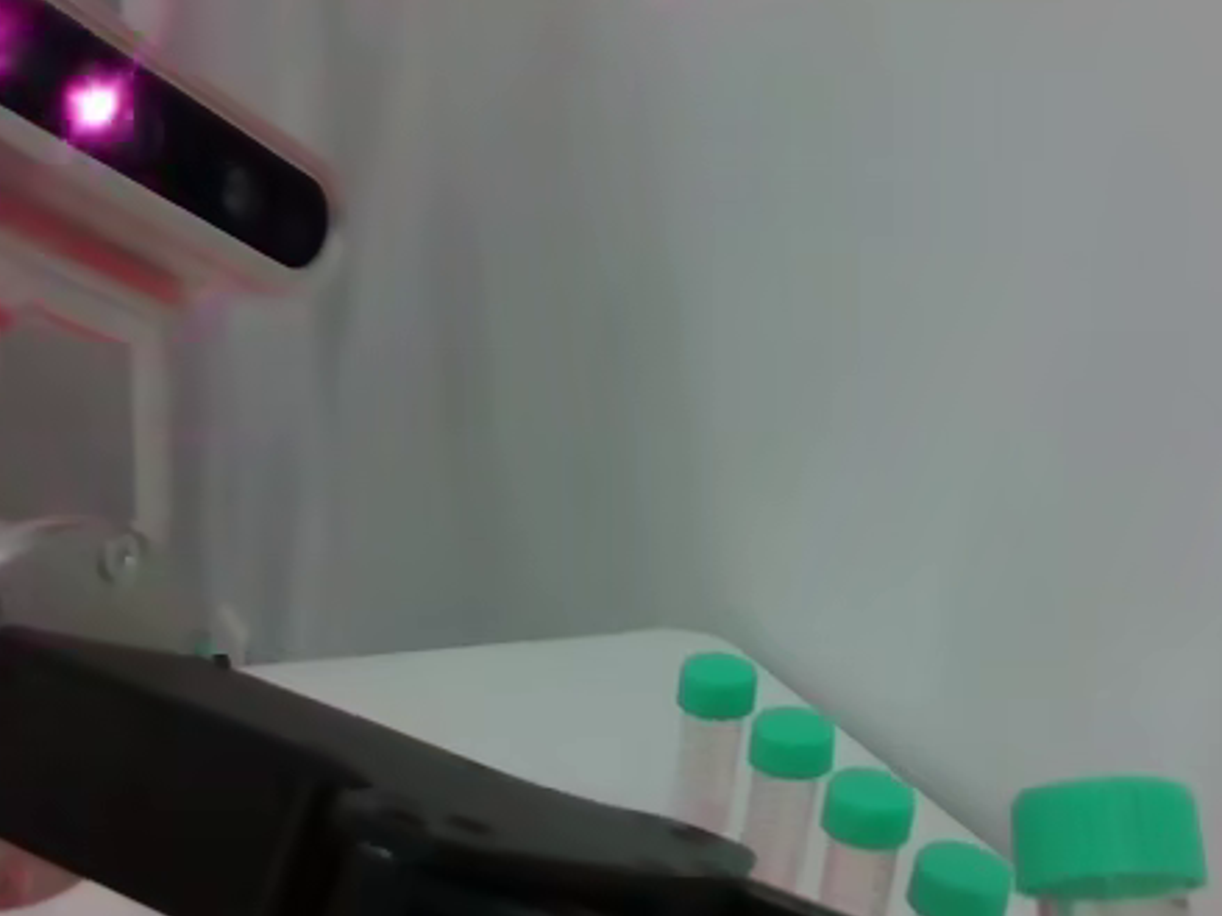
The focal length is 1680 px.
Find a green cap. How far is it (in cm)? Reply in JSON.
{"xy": [956, 878], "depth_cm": 35.8}
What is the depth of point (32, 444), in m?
1.30
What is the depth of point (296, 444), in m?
1.24
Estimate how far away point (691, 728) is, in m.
0.45
